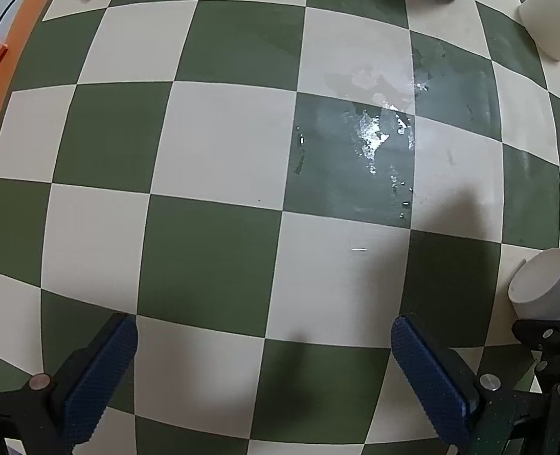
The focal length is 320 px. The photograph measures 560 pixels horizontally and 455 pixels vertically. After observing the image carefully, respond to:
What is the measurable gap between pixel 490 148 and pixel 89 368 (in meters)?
0.266

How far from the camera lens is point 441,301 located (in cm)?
18.7

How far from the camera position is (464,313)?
18.8cm

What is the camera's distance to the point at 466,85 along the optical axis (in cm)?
19.5

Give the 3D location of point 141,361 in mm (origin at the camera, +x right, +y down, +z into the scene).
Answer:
(-89, 88, 177)

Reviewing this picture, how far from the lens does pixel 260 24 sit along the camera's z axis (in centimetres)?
18.9

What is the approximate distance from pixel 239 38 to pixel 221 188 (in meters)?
0.108

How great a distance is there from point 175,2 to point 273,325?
246mm

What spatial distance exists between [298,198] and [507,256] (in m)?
0.166

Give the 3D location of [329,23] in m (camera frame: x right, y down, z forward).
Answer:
(0.038, -0.147, 0.192)

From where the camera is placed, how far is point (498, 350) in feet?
0.617

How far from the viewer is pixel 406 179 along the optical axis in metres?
0.189

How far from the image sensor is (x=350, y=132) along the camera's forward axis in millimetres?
189

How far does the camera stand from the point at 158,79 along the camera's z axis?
0.185m

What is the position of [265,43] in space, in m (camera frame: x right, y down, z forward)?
(-0.009, -0.126, 0.189)

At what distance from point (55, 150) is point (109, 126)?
49 mm

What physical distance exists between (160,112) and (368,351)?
0.204m

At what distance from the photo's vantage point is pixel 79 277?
0.581 ft
